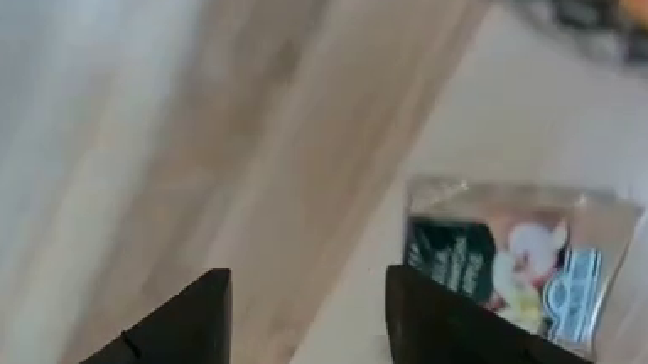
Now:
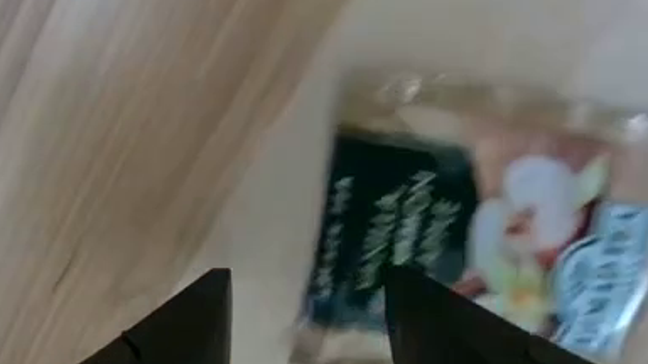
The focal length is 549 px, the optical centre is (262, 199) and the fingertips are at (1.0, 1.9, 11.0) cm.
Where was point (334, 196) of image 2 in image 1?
[410, 255]
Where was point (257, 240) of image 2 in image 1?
[365, 288]
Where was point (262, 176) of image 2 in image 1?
[367, 247]
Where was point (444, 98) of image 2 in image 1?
[469, 195]
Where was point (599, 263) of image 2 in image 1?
[571, 285]
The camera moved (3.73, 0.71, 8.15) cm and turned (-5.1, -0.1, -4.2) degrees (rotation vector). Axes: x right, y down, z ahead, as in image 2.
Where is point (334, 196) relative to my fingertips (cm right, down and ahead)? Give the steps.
Match in image 1: (410, 255)
Lens distortion: small
Corrected for the turn = (410, 255) rotated by (5.1, 0.1, 4.2) degrees = (407, 217)
Disparity in x = 407 - 334 = 73 px
Pixels from centre = 407 - 262 = 145 px
Depth = (focal length * move right - pixels from centre * move ahead) / disparity = (549 * 3.73 - 145 * 8.15) / 73 = (2047.77 - 1181.75) / 73 = 866.02 / 73 = 11.9 cm
Right of the camera = (x - centre x) * depth / focal length = (334 - 262) * 11.9 / 549 = 1.6 cm
Down from the camera = (y - centre y) * depth / focal length = (196 - 199) * 11.9 / 549 = -0.1 cm
From the fingertips = (right, down, depth) - fingertips = (1.6, -0.1, 11.9) - (1.0, 1.9, 11.0) = (0.6, -2.0, 0.9) cm
Between the fingers? no
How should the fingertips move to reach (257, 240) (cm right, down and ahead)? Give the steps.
Match in image 1: (365, 288)
Lens distortion: small
Corrected for the turn = (365, 288) rotated by (5.1, 0.1, 4.2) degrees = (360, 246)
Disparity in x = 360 - 257 = 103 px
Pixels from centre = 360 - 262 = 98 px
Depth = (focal length * move right - pixels from centre * move ahead) / disparity = (549 * 3.73 - 98 * 8.15) / 103 = (2047.77 - 798.7) / 103 = 1249.07 / 103 = 12.1 cm
Right of the camera = (x - centre x) * depth / focal length = (257 - 262) * 12.1 / 549 = -0.1 cm
Down from the camera = (y - centre y) * depth / focal length = (240 - 199) * 12.1 / 549 = 0.9 cm
From the fingertips = (right, down, depth) - fingertips = (-0.1, 0.9, 12.1) - (1.0, 1.9, 11.0) = (-1.1, -1.0, 1.1) cm
Between the fingers? maybe
